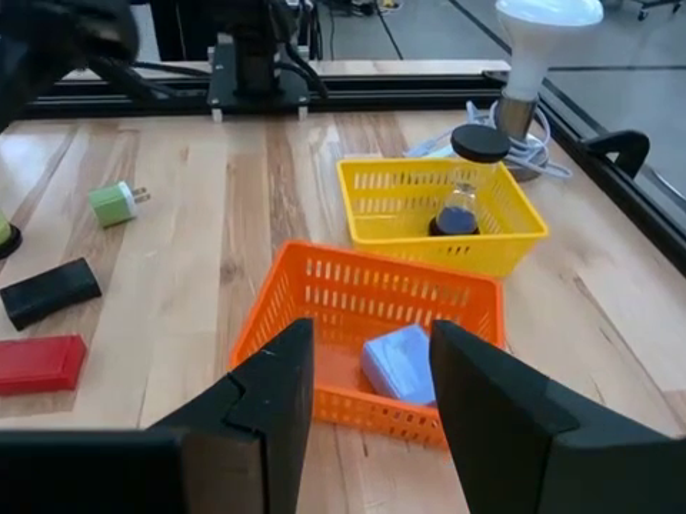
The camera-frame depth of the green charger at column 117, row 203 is 41 cm.
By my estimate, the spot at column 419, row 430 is 27 cm from the camera.
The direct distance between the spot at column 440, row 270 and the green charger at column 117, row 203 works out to 29 cm.
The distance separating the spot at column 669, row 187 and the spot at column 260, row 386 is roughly 274 cm.
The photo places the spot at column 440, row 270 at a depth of 32 cm.
